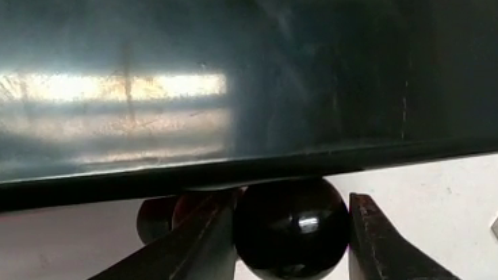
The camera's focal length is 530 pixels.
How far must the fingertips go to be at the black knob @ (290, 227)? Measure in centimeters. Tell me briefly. That's about 1.8 cm.
